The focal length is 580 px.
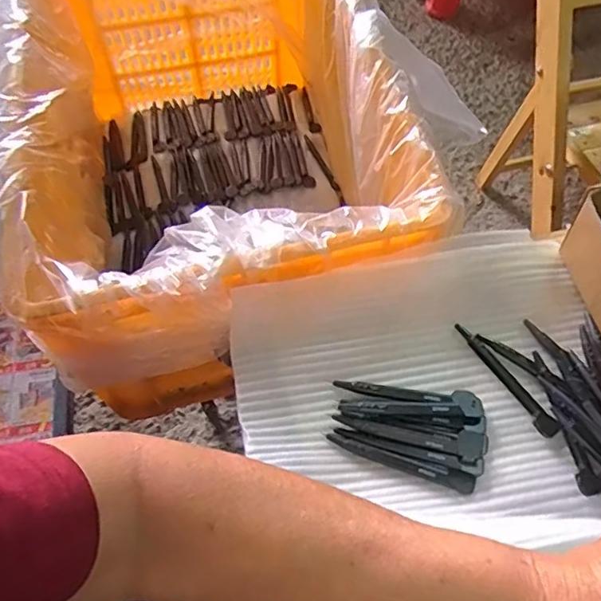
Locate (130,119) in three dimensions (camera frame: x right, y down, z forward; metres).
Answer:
(-0.243, -0.259, 0.832)

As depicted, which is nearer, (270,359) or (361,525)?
(361,525)

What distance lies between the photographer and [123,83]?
2.641 feet

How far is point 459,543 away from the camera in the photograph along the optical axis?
26.9cm

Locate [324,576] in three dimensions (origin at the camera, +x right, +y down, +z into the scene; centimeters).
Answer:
(1.1, 12.3, 26.2)

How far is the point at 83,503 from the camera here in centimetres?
24.4

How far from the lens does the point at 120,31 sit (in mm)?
754

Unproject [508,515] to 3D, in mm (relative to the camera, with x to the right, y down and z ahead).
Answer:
(130, 134, 365)

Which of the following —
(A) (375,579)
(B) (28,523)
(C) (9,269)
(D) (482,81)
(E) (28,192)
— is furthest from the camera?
(D) (482,81)

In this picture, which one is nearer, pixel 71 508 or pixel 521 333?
pixel 71 508

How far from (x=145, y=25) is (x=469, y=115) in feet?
1.43

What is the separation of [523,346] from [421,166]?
6.52 inches

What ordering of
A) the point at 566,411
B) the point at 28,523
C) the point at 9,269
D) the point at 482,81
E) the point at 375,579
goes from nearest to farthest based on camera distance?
the point at 28,523 < the point at 375,579 < the point at 566,411 < the point at 9,269 < the point at 482,81

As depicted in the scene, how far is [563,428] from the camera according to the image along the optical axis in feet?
1.27

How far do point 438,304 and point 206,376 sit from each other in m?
0.29

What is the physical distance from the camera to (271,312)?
42.8 centimetres

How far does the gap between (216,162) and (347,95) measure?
0.827ft

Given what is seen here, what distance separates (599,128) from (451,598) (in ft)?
2.78

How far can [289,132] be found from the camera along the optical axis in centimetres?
80.9

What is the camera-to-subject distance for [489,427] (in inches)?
15.59

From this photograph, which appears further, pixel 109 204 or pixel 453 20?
pixel 453 20

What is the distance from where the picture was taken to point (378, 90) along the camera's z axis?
52.8 cm

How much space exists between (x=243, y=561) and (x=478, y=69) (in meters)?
1.36
